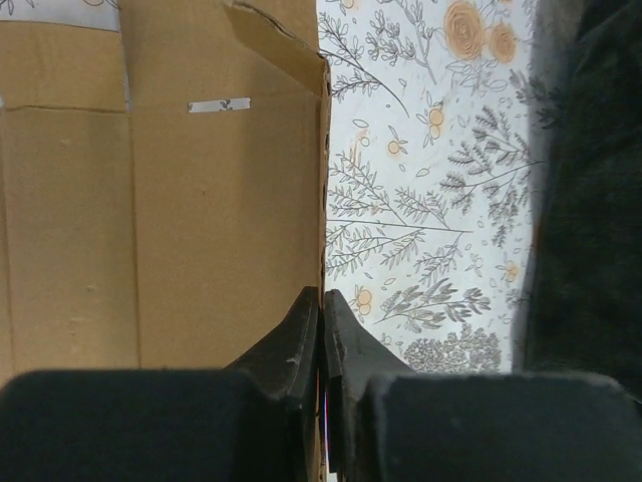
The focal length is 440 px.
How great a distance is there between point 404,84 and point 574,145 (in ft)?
0.449

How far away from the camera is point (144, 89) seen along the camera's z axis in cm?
18.2

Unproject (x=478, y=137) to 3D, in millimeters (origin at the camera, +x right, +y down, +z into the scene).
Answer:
(116, -76, 317)

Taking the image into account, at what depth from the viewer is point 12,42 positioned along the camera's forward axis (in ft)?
0.576

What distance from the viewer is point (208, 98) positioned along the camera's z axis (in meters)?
0.178

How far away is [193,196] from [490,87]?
0.243 m

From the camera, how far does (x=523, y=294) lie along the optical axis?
0.359 metres

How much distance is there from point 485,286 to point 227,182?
0.235 metres

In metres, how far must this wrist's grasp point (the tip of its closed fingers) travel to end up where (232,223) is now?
0.055

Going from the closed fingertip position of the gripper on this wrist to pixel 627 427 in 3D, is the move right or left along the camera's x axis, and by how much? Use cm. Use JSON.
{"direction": "right", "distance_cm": 2.2}

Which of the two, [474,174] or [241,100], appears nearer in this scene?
[241,100]

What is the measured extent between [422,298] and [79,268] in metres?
0.213

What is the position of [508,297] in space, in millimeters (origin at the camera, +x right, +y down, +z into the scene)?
(152, 46, 349)

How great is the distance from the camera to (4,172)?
0.175 meters

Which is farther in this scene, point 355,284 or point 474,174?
point 474,174

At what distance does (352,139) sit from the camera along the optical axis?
263mm

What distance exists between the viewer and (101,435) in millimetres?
31

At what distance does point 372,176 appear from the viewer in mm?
273

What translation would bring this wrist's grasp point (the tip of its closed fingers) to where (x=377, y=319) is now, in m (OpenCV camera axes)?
(0.037, 0.032, 0.135)

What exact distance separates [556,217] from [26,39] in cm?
34.7

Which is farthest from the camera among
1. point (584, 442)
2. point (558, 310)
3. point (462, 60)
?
point (558, 310)

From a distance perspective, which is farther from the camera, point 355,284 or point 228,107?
point 355,284

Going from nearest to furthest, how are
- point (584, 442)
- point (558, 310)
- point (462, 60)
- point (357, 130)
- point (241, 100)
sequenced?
point (584, 442), point (241, 100), point (357, 130), point (462, 60), point (558, 310)

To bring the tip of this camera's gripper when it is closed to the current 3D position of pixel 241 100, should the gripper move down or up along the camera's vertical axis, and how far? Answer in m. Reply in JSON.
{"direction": "up", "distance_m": 0.076}

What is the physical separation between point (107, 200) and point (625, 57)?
31.5 cm

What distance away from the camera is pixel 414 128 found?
0.286 meters

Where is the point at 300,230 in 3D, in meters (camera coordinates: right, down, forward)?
(-0.008, -0.004, 0.172)
